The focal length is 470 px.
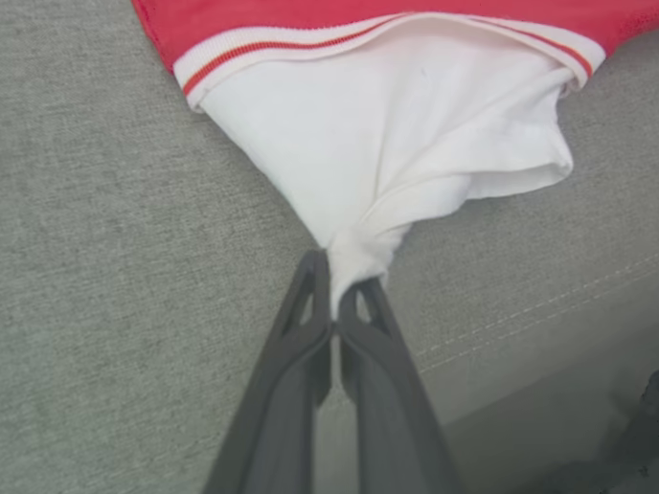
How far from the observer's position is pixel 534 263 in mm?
192

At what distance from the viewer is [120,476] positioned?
0.141 meters

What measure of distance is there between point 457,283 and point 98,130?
0.139 meters

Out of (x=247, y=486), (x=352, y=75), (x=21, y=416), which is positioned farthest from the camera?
(x=352, y=75)

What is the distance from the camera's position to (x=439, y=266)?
17.9cm

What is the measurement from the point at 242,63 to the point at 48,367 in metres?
0.112

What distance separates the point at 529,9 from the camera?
19.0cm

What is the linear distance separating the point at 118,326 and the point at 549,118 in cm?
16.3

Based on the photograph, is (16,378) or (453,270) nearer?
(16,378)

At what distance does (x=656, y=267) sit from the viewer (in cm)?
21.3

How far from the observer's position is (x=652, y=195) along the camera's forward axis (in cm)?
21.1

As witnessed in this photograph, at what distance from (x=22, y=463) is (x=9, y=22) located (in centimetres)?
14.5

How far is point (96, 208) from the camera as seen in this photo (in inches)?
6.06

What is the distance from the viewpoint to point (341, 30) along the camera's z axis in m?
0.169

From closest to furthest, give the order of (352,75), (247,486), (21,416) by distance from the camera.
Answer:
(247,486) → (21,416) → (352,75)

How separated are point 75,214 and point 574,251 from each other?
0.629ft

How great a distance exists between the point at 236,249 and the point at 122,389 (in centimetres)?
5.4

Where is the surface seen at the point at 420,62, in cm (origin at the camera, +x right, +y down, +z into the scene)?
(3.3, -6.8, 16.8)

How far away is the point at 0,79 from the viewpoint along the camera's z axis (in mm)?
158

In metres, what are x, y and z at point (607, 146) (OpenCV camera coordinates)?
(0.128, -0.046, 0.208)

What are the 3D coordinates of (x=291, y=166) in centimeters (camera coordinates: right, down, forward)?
(-1.2, -2.6, 15.1)

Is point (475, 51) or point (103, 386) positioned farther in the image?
point (475, 51)

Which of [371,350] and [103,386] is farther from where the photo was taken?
[103,386]
